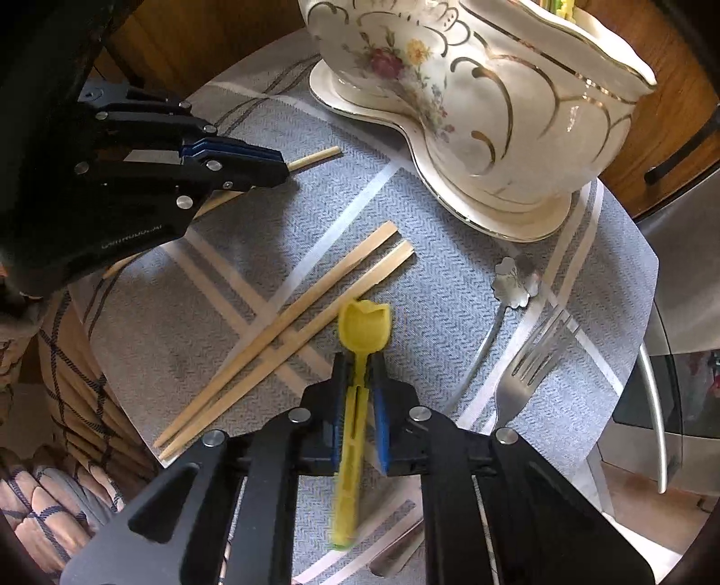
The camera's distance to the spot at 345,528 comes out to 4 inches.
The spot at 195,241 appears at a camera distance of 6 inches.
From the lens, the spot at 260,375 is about 5 inches away.
